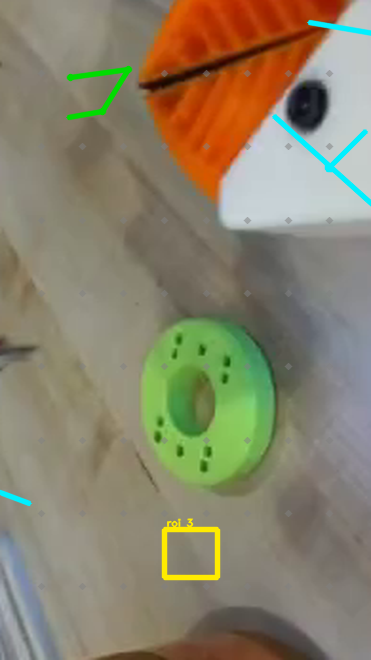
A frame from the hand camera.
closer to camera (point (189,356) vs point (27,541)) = point (189,356)
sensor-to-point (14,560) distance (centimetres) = 53.7
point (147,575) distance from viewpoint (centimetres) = 43.3
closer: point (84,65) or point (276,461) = point (276,461)
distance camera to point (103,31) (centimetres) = 47.8
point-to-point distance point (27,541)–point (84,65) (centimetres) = 36.0
